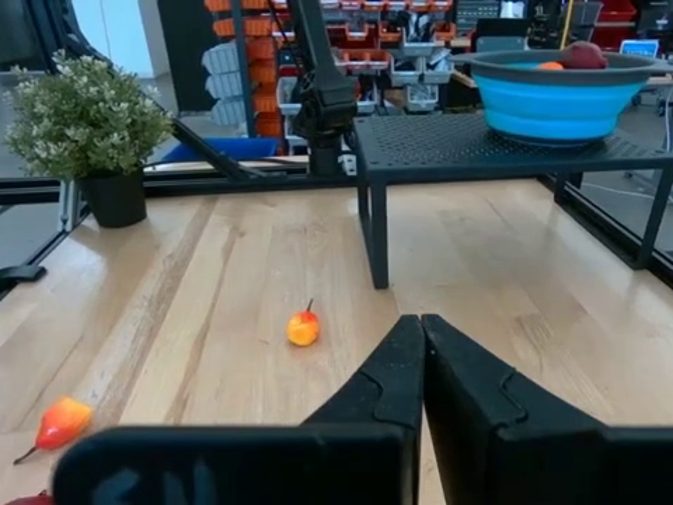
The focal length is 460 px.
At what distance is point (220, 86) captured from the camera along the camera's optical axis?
9.074ft

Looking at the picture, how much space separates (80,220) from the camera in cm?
67.8

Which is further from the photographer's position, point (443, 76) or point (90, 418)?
point (443, 76)

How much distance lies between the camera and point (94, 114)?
55.3 centimetres

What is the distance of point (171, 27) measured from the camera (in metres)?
3.780

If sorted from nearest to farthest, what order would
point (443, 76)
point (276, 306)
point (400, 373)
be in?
1. point (400, 373)
2. point (276, 306)
3. point (443, 76)

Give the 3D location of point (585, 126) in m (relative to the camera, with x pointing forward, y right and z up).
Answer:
(0.440, 0.255, 0.129)

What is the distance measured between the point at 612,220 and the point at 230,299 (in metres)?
0.487

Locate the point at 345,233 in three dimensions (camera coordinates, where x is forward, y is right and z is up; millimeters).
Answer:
(612, 14, 26)

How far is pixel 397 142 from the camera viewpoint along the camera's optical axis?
50.3 cm

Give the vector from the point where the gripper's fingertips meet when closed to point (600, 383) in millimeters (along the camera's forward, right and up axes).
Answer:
(244, 198, -89)

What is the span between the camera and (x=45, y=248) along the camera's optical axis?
0.608 meters

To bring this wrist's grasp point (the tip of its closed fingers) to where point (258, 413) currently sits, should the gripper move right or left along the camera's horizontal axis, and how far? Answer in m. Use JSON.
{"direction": "left", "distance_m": 0.079}

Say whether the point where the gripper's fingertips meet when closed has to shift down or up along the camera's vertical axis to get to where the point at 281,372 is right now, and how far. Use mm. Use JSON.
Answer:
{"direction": "down", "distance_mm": 83}

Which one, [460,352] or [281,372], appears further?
[281,372]

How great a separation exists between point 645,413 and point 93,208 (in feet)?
2.216

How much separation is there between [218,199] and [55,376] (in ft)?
1.272

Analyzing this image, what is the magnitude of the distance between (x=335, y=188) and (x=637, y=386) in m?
0.527

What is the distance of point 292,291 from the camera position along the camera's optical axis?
0.496 meters

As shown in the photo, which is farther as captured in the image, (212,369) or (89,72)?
(89,72)

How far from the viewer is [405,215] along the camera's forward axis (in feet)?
2.144

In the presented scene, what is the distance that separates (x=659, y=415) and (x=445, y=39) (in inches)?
87.94

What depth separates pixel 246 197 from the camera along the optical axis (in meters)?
0.742

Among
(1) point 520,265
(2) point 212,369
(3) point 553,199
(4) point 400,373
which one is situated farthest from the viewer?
(3) point 553,199

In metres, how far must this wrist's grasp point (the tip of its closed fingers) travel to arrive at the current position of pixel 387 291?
0.381

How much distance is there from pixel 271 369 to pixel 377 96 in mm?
2182

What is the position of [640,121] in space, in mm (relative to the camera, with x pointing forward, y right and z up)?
(3877, 2776, 1201)
